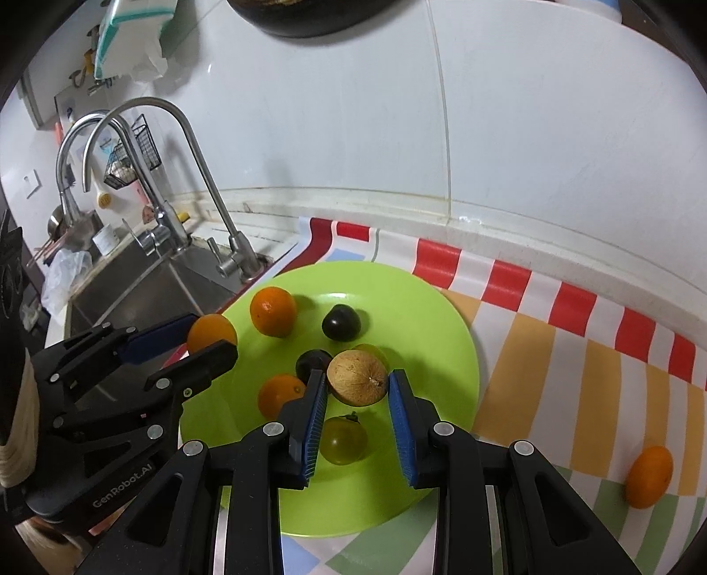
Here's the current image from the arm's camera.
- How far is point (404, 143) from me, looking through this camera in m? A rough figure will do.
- 0.20 m
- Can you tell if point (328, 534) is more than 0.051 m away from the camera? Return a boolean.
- True
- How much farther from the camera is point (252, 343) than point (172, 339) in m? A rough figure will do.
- 0.08 m
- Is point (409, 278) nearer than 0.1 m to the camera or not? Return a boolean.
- False
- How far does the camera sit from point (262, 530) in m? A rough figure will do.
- 0.04 m
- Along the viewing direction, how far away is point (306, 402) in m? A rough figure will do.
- 0.09 m
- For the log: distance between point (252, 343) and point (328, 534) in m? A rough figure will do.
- 0.16 m
